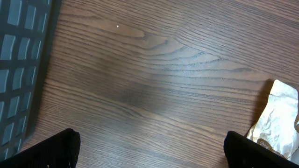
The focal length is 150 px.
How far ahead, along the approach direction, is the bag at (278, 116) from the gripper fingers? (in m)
0.13 m
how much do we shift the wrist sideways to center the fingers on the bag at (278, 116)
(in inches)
right by 8 in
